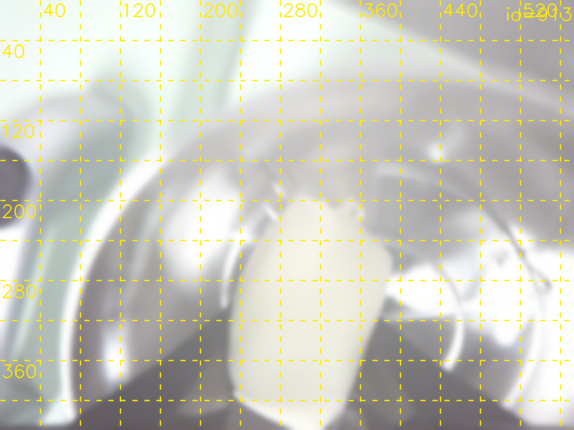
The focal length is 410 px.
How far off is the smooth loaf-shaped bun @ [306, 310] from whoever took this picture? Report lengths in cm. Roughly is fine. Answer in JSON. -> {"answer_cm": 8}
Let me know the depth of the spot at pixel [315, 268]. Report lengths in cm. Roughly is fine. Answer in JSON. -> {"answer_cm": 8}
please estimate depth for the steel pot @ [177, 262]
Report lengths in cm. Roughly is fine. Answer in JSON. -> {"answer_cm": 13}
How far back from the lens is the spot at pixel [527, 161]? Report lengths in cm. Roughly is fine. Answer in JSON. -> {"answer_cm": 13}
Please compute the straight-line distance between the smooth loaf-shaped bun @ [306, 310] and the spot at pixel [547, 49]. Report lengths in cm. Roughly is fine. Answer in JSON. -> {"answer_cm": 18}
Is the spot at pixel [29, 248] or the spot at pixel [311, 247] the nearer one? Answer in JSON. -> {"answer": "spot at pixel [311, 247]"}
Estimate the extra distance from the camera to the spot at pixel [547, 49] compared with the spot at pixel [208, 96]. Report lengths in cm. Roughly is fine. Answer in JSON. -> {"answer_cm": 4}
